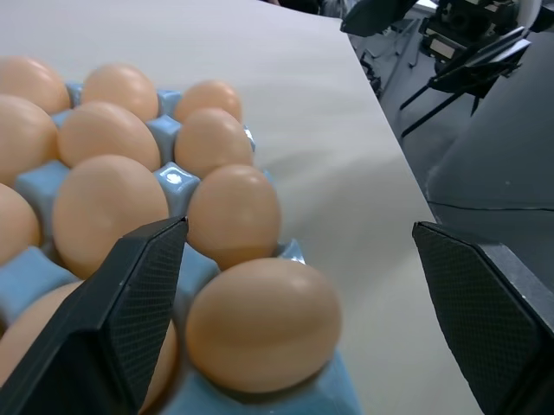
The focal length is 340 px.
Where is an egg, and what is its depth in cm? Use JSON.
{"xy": [264, 323], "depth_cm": 9.5}
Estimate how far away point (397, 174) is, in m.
0.282
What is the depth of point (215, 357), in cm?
9.5
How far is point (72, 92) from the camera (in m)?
0.196
